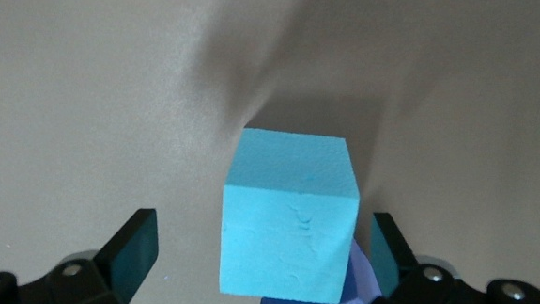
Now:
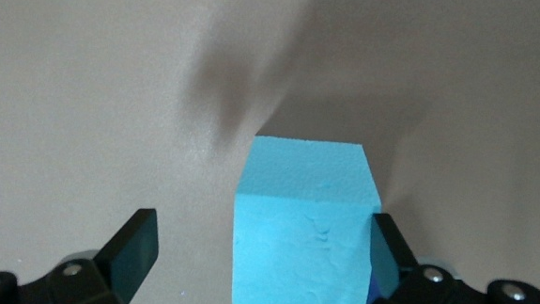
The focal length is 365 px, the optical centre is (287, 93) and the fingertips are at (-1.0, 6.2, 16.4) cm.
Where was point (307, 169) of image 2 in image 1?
[292, 162]
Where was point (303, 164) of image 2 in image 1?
[289, 156]
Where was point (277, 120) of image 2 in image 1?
[265, 113]
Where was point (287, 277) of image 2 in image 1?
[272, 261]
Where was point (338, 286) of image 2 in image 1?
[318, 270]
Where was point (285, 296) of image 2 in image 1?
[269, 278]
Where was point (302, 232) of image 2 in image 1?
[286, 221]
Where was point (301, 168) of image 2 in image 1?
[287, 160]
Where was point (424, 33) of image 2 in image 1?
[400, 38]
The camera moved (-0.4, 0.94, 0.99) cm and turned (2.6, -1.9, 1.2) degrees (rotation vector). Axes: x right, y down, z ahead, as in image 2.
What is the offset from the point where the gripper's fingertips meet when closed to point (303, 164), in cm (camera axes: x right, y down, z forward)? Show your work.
In image 1: (289, 156)
Lens distortion: too large to triangulate
Estimated depth ≈ 17.0 cm
Right of the camera = (x - centre x) · depth / focal length = (303 - 287) · 17.0 / 365 = 0.7 cm
Down from the camera = (y - centre y) · depth / focal length = (164 - 93) · 17.0 / 365 = 3.3 cm
From the fingertips = (right, down, depth) - fingertips = (0.7, 3.3, 17.0) - (-1.0, 6.2, 16.4) = (1.7, -2.9, 0.6) cm
Between the fingers? no
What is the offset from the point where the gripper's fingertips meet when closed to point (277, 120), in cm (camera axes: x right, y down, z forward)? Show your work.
In image 1: (265, 113)
Lens distortion: small, but the shift is too small to rely on once the turn is undone
Estimated depth ≈ 19.7 cm
Right of the camera = (x - centre x) · depth / focal length = (277 - 287) · 19.7 / 365 = -0.5 cm
Down from the camera = (y - centre y) · depth / focal length = (120 - 93) · 19.7 / 365 = 1.5 cm
From the fingertips = (right, down, depth) - fingertips = (-0.5, 1.5, 19.7) - (-1.0, 6.2, 16.4) = (0.5, -4.7, 3.3) cm
Between the fingers? no
